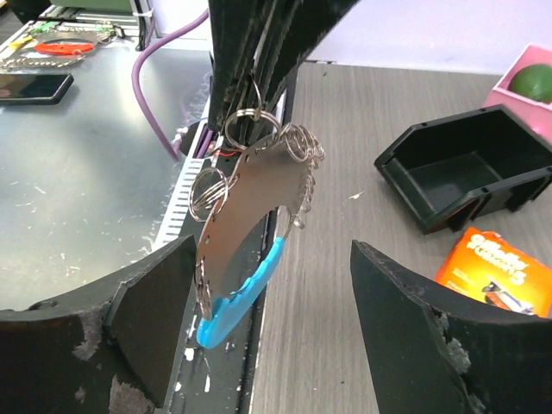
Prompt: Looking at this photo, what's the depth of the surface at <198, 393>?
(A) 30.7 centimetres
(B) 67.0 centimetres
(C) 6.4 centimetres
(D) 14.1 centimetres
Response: A

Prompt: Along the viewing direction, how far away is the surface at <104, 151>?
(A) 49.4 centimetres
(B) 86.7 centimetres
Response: A

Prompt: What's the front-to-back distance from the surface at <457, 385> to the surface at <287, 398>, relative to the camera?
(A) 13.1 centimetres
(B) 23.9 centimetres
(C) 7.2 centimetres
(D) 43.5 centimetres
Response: B

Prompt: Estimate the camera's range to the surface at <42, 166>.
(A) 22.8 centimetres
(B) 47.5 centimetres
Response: B

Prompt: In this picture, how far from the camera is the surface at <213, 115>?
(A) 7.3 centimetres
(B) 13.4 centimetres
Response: B

